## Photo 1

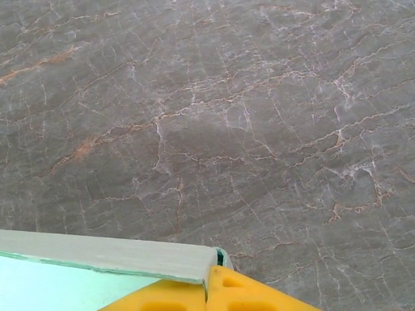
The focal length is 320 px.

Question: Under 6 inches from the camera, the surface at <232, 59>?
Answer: no

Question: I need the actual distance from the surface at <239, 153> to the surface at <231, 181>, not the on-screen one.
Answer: approx. 0.9 inches

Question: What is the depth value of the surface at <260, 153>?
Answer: approx. 9.2 inches

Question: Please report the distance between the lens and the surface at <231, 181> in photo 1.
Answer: approx. 9.0 inches

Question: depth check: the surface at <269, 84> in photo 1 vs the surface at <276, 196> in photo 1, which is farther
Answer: the surface at <269, 84> in photo 1

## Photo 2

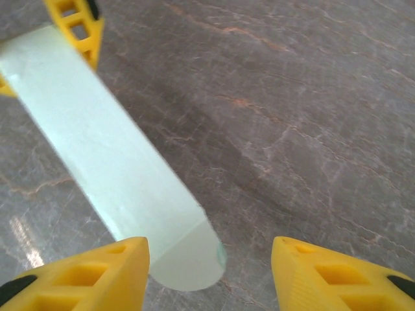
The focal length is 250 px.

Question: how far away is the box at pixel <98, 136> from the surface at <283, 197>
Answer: approx. 7.4 inches

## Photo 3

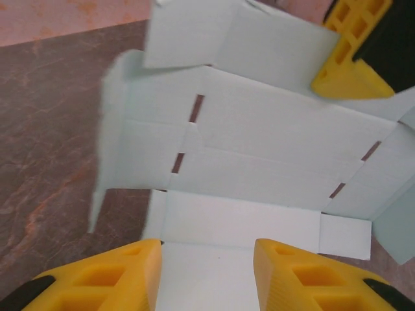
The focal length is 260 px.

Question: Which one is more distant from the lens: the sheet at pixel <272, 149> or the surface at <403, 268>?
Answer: the surface at <403, 268>

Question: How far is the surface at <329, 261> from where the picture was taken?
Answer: approx. 2.8 inches

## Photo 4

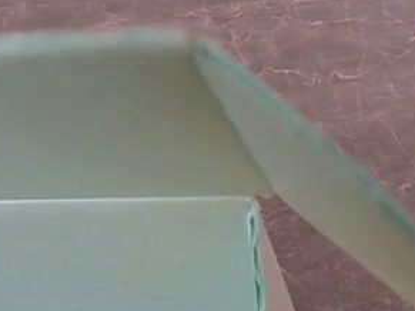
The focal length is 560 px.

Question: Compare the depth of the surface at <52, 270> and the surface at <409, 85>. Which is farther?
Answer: the surface at <409, 85>

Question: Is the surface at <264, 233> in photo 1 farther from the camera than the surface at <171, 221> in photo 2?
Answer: yes

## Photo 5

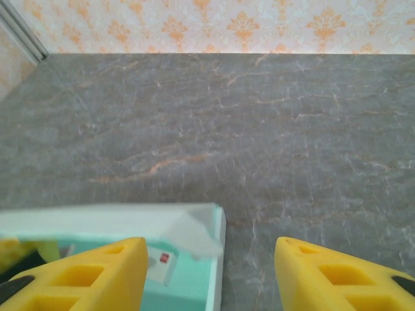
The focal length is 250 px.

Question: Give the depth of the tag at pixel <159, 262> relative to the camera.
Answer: approx. 10.2 inches

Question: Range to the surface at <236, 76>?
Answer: approx. 17.4 inches

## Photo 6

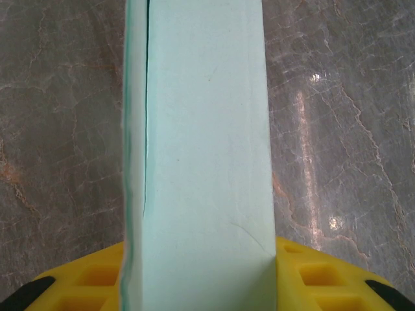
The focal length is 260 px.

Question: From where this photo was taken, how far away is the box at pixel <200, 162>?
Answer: approx. 3.0 inches

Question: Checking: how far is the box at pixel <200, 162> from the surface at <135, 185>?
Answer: approx. 0.8 inches

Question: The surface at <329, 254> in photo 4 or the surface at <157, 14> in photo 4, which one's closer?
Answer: the surface at <329, 254> in photo 4

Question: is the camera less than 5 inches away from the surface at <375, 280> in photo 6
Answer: yes

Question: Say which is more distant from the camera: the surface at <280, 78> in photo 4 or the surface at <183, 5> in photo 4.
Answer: the surface at <183, 5> in photo 4

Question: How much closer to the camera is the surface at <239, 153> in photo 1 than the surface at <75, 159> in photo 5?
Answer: 6.4 inches

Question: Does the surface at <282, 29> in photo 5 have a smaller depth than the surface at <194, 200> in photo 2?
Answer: no

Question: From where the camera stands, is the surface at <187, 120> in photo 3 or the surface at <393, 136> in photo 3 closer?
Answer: the surface at <187, 120> in photo 3

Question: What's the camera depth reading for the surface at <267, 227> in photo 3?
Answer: approx. 8.8 inches

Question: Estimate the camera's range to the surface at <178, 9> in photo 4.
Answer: approx. 12.9 inches

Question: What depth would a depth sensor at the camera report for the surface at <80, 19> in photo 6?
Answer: approx. 7.5 inches

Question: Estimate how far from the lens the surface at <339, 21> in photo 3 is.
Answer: approx. 5.4 inches

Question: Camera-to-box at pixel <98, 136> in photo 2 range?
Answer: approx. 5.1 inches

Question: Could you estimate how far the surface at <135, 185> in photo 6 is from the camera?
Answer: approx. 2.9 inches

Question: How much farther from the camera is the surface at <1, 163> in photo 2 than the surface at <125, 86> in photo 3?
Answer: 4.6 inches

